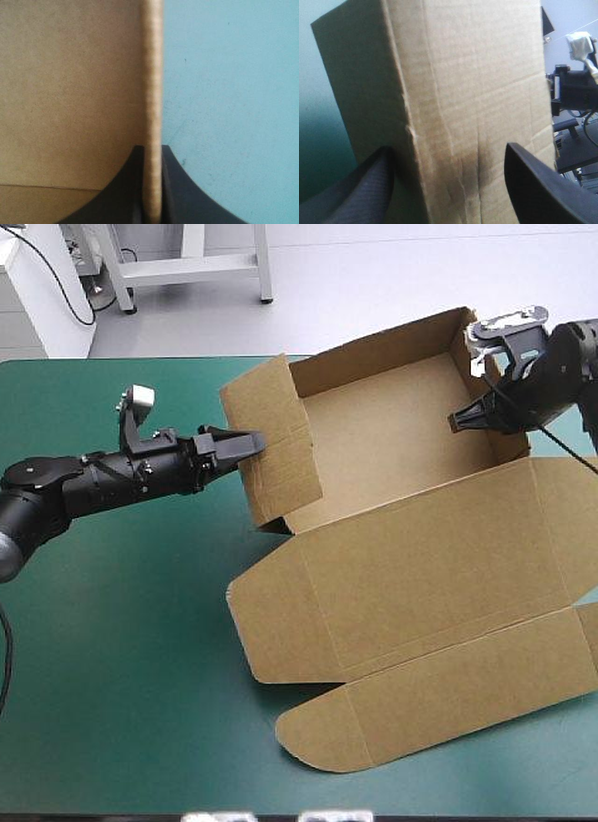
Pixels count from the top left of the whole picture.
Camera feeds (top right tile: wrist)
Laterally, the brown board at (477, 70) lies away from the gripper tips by 15 millimeters right.
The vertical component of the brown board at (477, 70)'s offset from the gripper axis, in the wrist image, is 43 millimeters up.
